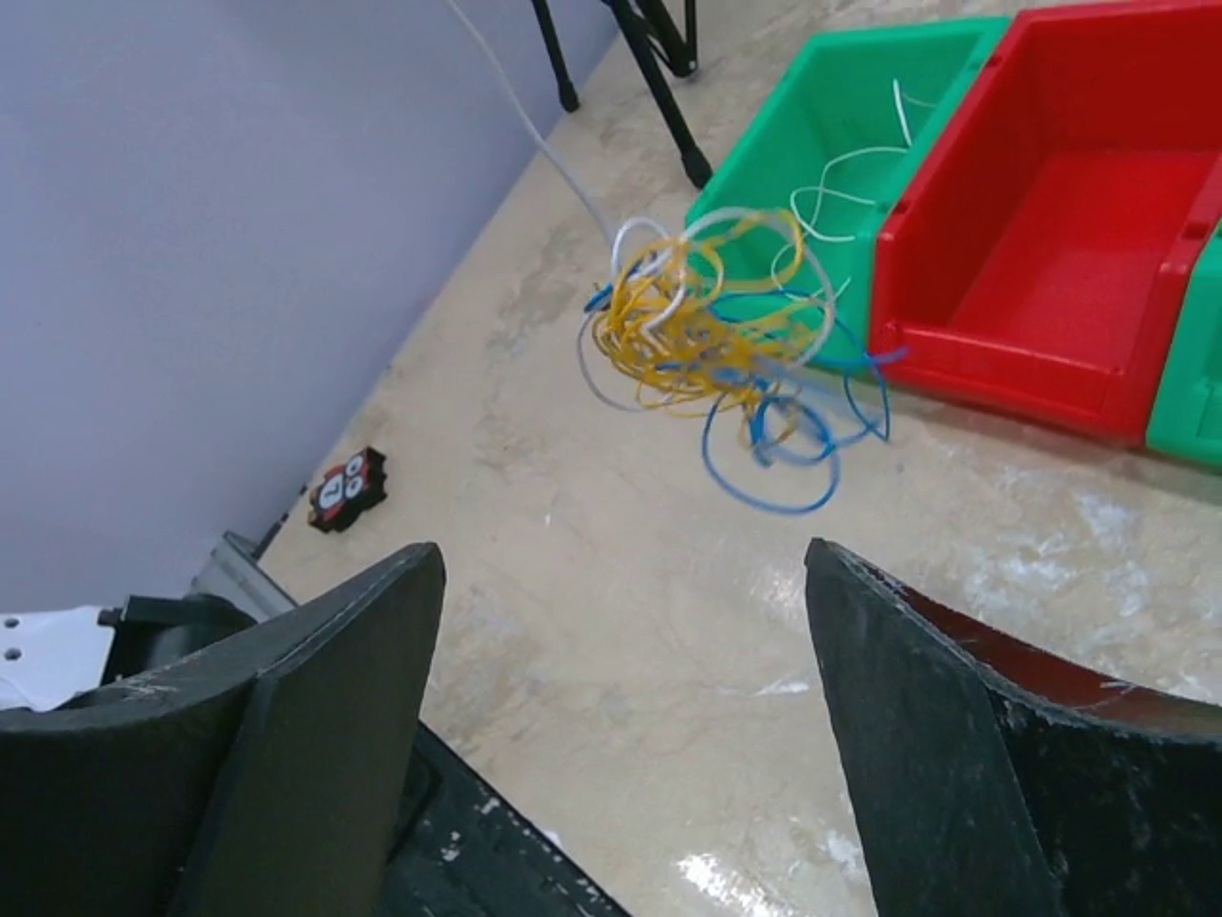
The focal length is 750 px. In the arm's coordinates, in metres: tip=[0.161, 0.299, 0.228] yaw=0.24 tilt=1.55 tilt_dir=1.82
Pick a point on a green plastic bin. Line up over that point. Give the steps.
Green plastic bin: pixel (829, 109)
Where the gripper would land: (917, 799)
Offset right in the image ≈ 0.055 m (as if seen from straight overhead; perspective puts the point's pixel left of the landing spot)
Offset up in the image ≈ 0.372 m
Image right, in the arm's axes = (cos(yaw), sin(yaw)) = (cos(0.24), sin(0.24)) = (0.971, 0.238)
Image up, in the arm's axes = (-sin(yaw), cos(yaw)) = (-0.238, 0.971)
Move = offset right × image right + offset up × image up = 0.055 × (0.971, 0.238) + 0.372 × (-0.238, 0.971) = (-0.035, 0.374) m
Target = tip + move = (0.161, 0.299) + (-0.035, 0.374) = (0.126, 0.673) m
Distance to move = √((-0.035)² + 0.374²) = 0.376 m
Already lined up (within 0.02 m)? 0.376 ≥ 0.02, so no
